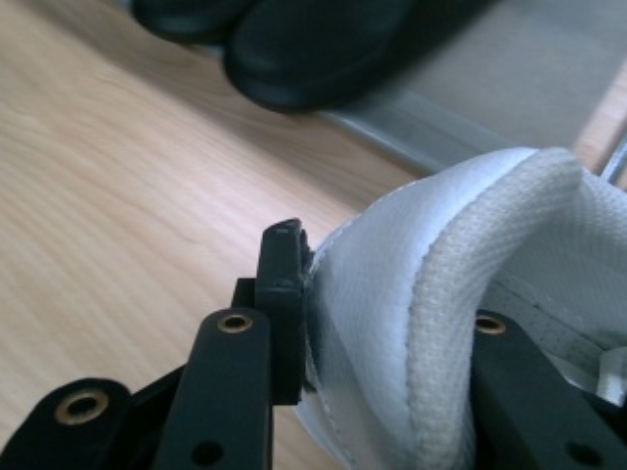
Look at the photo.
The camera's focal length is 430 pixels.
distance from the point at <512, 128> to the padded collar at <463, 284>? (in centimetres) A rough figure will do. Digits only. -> 21
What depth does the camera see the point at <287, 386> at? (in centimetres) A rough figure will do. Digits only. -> 8
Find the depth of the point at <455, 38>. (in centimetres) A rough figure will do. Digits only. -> 27
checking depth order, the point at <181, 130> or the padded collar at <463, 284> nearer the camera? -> padded collar at <463, 284>
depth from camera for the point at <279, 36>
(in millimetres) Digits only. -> 240
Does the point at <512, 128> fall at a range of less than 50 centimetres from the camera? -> Yes
